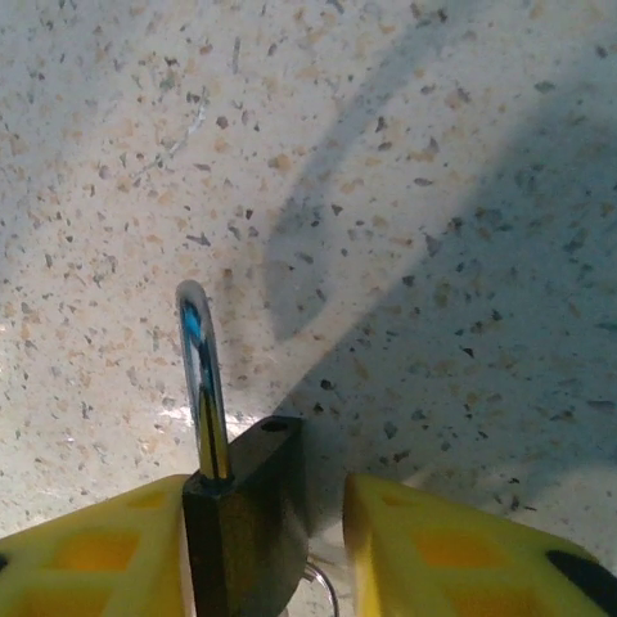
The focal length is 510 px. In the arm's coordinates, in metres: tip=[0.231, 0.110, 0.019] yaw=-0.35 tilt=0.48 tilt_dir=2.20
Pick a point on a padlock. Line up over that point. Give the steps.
Padlock: at (244, 522)
Spot straight below the gripper: (271, 500)
Gap right in the picture ≈ 0.001 m
Gap up in the picture ≈ 0.004 m
Picture right, in the arm's axes = (cos(yaw), sin(yaw)) = (cos(-0.35), sin(-0.35)) = (0.939, -0.343)
Picture up, in the arm's axes = (-sin(yaw), cos(yaw)) = (0.343, 0.939)
Move = gap right × picture right + gap up × picture up = 0.001 × (0.939, -0.343) + 0.004 × (0.343, 0.939) = (0.002, 0.003) m
New position = tip + move = (0.231, 0.110) + (0.002, 0.003) = (0.233, 0.113) m
Length of the move = √(0.002² + 0.003²) = 0.004 m
Lined up before moving (within 0.02 m)? 0.004 < 0.02, so yes
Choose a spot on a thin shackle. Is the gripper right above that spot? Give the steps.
Thin shackle: at (199, 373)
Spot straight below the gripper: (271, 500)
Gap right in the picture ≈ -0.008 m
Gap up in the picture ≈ 0.027 m
Picture right, in the arm's axes = (cos(yaw), sin(yaw)) = (cos(-0.35), sin(-0.35)) = (0.939, -0.343)
Picture up, in the arm's axes = (-sin(yaw), cos(yaw)) = (0.343, 0.939)
Move = gap right × picture right + gap up × picture up = -0.008 × (0.939, -0.343) + 0.027 × (0.343, 0.939) = (0.002, 0.028) m
New position = tip + move = (0.231, 0.110) + (0.002, 0.028) = (0.233, 0.138) m
Length of the move = √(0.002² + 0.028²) = 0.028 m
Lined up (within 0.02 m)? 0.028 ≥ 0.02, so no
